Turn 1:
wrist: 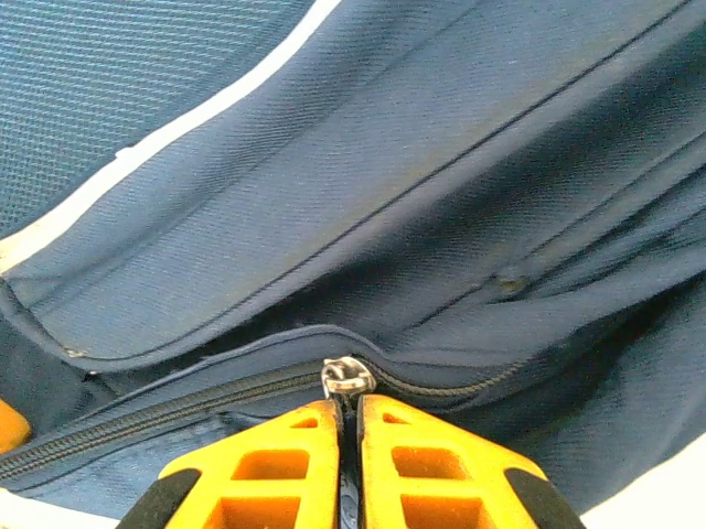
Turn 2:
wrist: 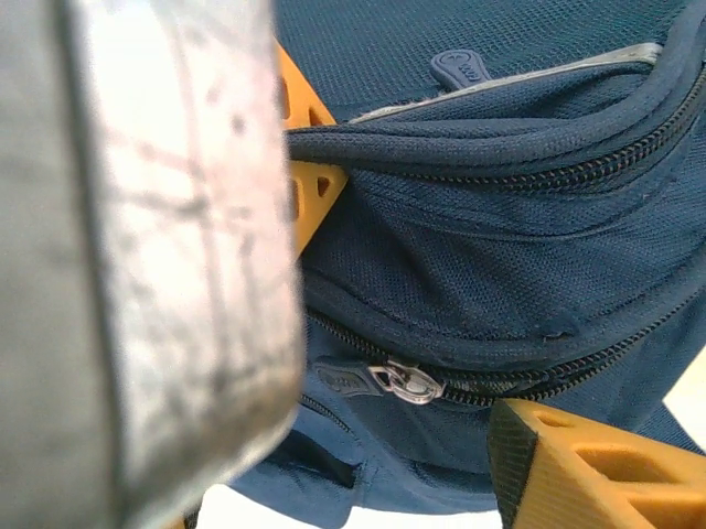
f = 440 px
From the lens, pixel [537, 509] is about 7.5cm away.
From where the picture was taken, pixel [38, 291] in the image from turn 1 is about 12.2cm away.
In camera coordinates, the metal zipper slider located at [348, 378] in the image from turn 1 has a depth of 9.3cm.
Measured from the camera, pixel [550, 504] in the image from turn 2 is 7.0cm away.
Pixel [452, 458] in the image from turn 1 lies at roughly 7.0cm from the camera.
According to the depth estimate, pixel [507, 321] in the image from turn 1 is 9.8cm from the camera.
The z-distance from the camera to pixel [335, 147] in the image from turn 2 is 9.1cm.
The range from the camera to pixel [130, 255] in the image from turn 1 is 11.5cm.
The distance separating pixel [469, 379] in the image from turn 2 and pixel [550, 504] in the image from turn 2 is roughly 3.1cm.
